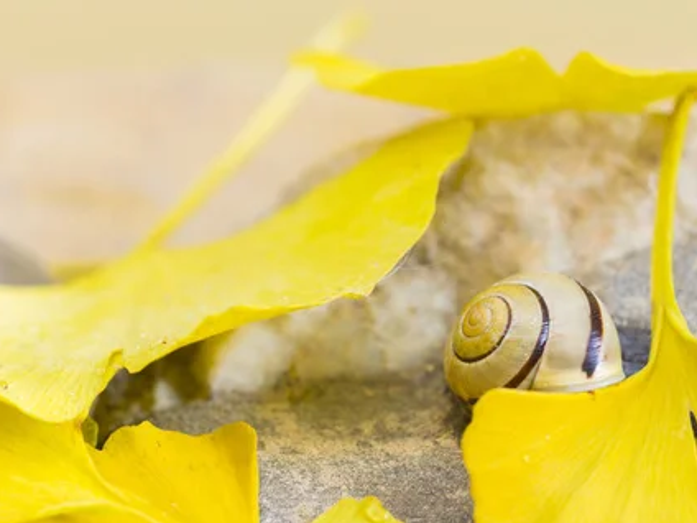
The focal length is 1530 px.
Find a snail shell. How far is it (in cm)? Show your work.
Location: (533, 339)
Opposite edges: (446, 347), (617, 331)
Span in the image = √((617 - 446)² + (347 - 331)²) = 172 px
True span ≈ 2.1 cm
Distance from the camera = focal length × true span / span in the image = 1530 × 2.1 / 172 = 18.7 cm
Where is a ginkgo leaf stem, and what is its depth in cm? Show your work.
Location: (668, 219)
Opposite edges: (655, 351), (687, 91)
Span in the image = √((687 - 655)² + (351 - 91)²) = 262 px
True span ≈ 3.3 cm
Distance from the camera = focal length × true span / span in the image = 1530 × 3.3 / 262 = 19.3 cm
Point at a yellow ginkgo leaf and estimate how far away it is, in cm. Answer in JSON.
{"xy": [651, 479], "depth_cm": 16.7}
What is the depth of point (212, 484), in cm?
16.9
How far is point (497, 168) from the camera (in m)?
0.220
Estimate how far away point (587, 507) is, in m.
0.166
